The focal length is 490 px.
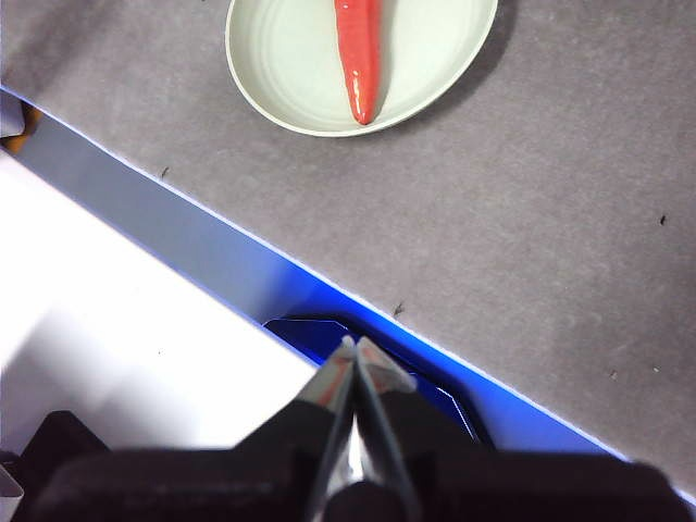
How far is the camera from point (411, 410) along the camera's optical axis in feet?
0.30

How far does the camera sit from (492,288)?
302mm

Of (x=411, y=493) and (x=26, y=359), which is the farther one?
(x=26, y=359)

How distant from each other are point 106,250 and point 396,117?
0.26 m

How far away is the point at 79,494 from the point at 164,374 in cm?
33.3

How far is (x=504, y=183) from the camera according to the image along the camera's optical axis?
314 millimetres

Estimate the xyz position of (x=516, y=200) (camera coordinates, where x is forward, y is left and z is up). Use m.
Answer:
(0.310, -0.100, 0.037)

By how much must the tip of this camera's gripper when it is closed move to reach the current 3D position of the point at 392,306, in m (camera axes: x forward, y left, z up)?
(0.183, -0.023, -0.004)

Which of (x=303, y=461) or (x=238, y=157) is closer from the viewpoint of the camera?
(x=303, y=461)

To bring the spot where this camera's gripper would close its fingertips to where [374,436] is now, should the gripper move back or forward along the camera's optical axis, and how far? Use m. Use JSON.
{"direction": "back", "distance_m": 0.038}

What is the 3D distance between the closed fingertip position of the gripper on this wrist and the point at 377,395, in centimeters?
3.6

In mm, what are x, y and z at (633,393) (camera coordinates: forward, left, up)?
(270, -151, -73)

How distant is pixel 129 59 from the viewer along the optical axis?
16.67 inches

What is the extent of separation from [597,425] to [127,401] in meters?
0.32

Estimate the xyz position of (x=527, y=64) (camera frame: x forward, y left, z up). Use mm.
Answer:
(327, -113, 129)

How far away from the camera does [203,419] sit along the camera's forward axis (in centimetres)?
34.3

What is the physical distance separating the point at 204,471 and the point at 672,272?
0.971 ft

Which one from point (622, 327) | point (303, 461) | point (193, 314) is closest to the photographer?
point (303, 461)

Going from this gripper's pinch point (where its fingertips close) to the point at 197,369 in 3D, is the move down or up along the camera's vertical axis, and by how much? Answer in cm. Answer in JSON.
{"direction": "down", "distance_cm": 5.3}

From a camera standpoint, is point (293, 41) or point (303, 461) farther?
point (293, 41)

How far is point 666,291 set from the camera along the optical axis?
27.6 centimetres

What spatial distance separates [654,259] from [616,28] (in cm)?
15.2

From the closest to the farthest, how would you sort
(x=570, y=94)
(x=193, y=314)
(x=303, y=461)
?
(x=303, y=461), (x=570, y=94), (x=193, y=314)

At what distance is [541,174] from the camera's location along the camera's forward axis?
0.31 meters

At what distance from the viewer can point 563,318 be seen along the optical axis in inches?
11.31

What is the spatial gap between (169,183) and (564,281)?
294 mm

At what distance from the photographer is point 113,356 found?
14.86 inches
